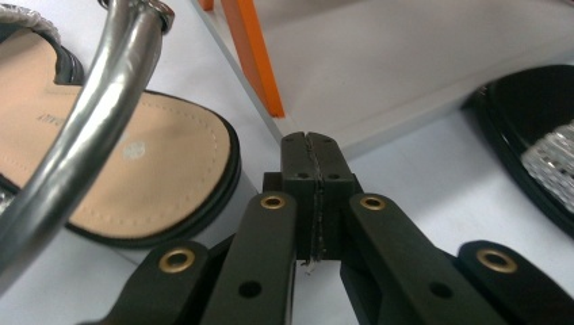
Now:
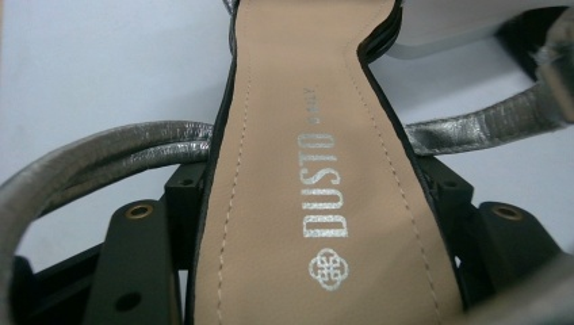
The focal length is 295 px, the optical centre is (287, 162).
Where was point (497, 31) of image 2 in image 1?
[462, 105]
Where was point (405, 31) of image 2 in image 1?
[320, 123]
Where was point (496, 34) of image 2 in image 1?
[461, 108]
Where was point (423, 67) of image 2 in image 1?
hidden
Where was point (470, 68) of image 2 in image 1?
[423, 175]
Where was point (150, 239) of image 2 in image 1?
on the gripper
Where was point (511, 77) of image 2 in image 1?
[487, 187]
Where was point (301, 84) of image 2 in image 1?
out of view
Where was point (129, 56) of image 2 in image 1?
out of view
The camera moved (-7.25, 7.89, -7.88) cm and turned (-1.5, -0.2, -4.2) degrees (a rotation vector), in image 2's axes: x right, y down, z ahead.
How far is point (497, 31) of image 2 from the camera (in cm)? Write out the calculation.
In image 1: (462, 105)
Lens distortion: small
Without the rotation = (462, 105) rotated by (1.5, 0.2, 4.2) degrees = (468, 110)
Disparity in y = 110 − 31 = 79 px
Pixels from centre = 110 − 162 = -52 px
Depth = (focal length × move down − pixels from centre × move ahead) / disparity = (295 × 7.89 − (-52) × (-7.88)) / 79 = (2327.55 − 409.76) / 79 = 1917.79 / 79 = 24.3 cm
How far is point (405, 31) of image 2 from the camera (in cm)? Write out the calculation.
In image 1: (320, 123)
Lens distortion: small
Without the rotation = (320, 123) rotated by (1.5, 0.2, 4.2) degrees = (324, 118)
Disparity in y = 118 − 31 = 87 px
Pixels from centre = 118 − 162 = -44 px
Depth = (focal length × move down − pixels from centre × move ahead) / disparity = (295 × 7.89 − (-44) × (-7.88)) / 87 = (2327.55 − 346.72) / 87 = 1980.83 / 87 = 22.8 cm
